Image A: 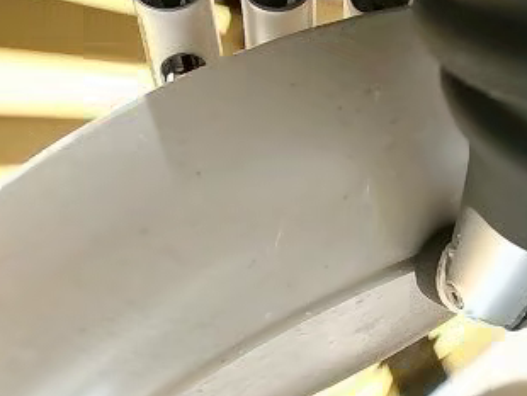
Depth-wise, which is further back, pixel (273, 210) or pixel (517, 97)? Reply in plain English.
pixel (273, 210)
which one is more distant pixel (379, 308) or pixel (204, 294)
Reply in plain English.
It would be pixel (379, 308).
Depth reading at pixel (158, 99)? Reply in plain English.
The camera is 104 millimetres from pixel (158, 99).
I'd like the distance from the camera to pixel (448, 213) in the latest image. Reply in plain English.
Depth: 115 millimetres.
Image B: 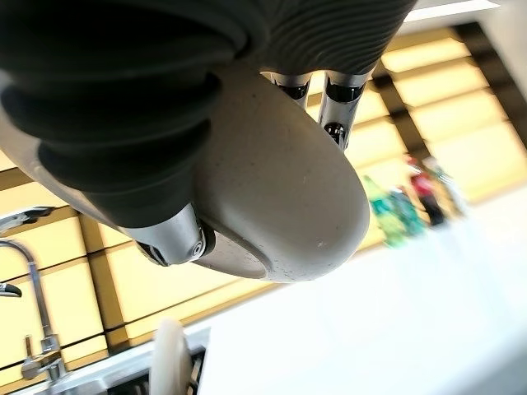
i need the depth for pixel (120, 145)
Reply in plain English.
Pixel (120, 145) sits about 57 millimetres away.
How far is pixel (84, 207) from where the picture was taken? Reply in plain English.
Around 99 millimetres.
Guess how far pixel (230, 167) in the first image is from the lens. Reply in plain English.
Pixel (230, 167) in the first image sits about 106 millimetres away.
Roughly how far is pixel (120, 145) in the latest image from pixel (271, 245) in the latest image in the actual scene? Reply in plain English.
That's roughly 60 millimetres.
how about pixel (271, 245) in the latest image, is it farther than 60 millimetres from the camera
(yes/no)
Yes
